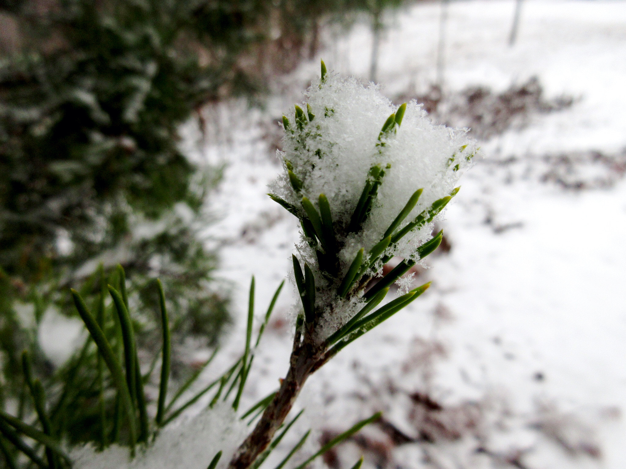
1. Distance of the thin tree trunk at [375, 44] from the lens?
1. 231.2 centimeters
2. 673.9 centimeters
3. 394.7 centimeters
3.
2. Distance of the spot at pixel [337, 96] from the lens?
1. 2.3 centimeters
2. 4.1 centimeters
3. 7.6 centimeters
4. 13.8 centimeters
4.
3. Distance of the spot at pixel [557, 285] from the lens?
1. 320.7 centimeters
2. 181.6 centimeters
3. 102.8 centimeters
3.
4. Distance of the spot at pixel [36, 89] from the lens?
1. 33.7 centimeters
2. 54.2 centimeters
2.
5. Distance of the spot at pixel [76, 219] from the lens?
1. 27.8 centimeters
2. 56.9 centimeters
2.
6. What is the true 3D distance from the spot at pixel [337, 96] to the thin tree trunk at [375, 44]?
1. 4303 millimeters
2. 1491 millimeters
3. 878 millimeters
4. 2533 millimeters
1.
